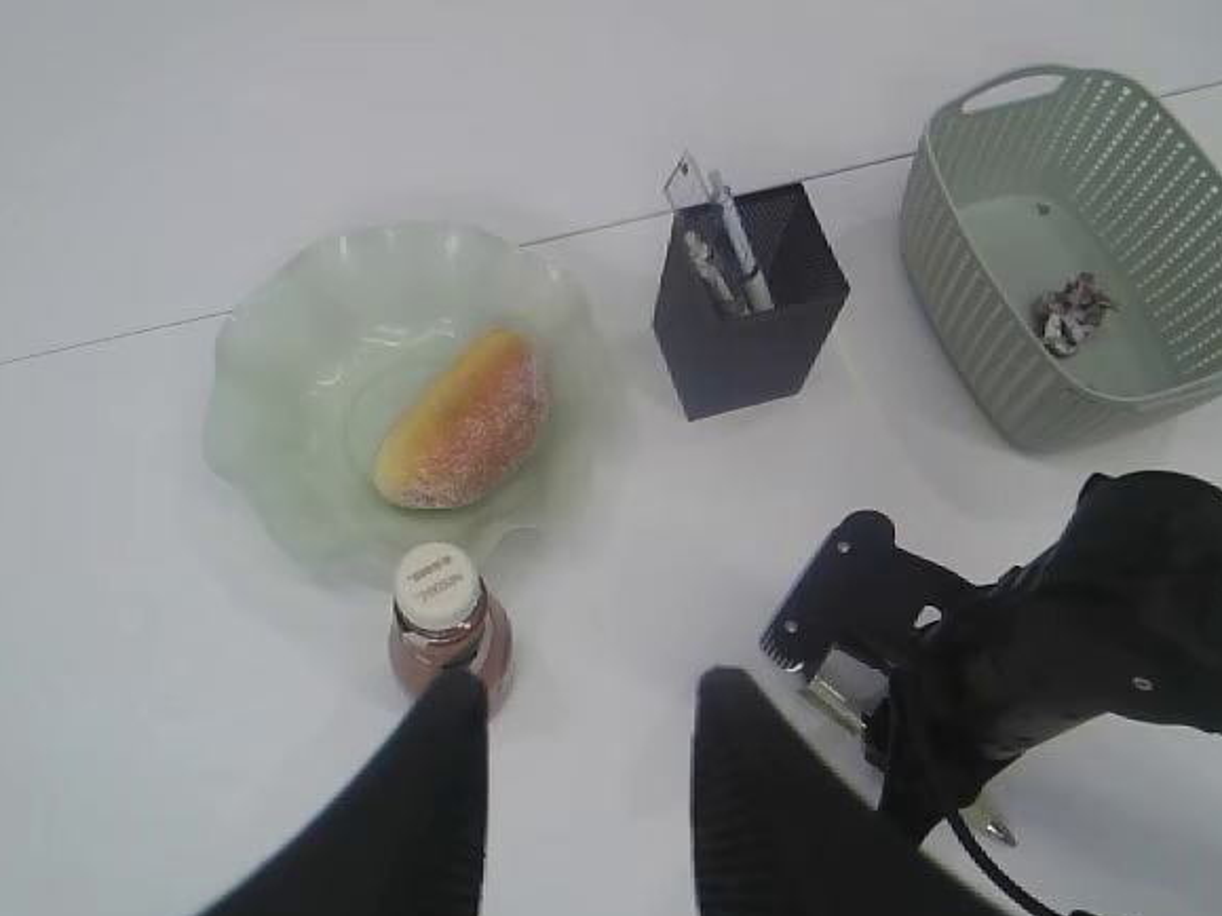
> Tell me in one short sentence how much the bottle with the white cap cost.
The photo doesn't show what the bottle cost.
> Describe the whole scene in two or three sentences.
A white tabletop holds a wavy-edged pale green dish with a yellow and reddish item in it, a bottle with a white cap, a black pen holder and a grey-green basket with something crumpled inside. A black robotic gripper reaches in from the right, over the table. Two dark gripper fingers are visible at the bottom edge.
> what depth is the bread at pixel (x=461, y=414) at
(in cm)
54.0 cm
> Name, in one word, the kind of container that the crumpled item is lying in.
Basket
